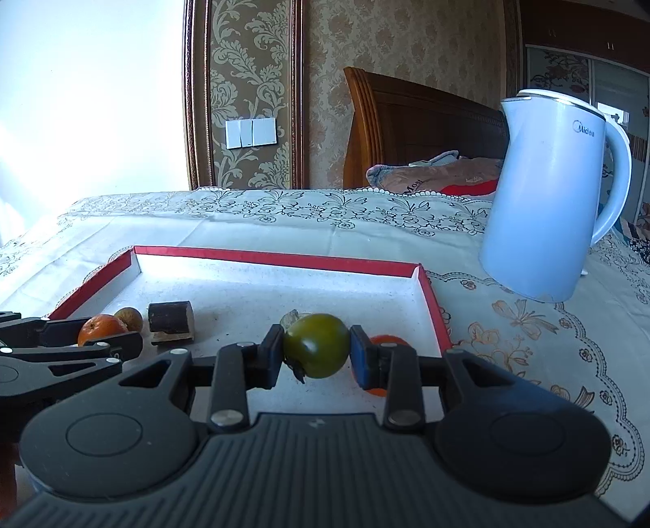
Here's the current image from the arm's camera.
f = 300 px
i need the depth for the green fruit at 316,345 12.6cm
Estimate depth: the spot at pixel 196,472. 3.9cm
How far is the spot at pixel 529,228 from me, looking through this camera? 26.8cm
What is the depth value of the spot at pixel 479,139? 165.1cm
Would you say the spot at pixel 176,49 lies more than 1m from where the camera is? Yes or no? no
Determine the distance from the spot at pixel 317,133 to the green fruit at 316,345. 108.2cm
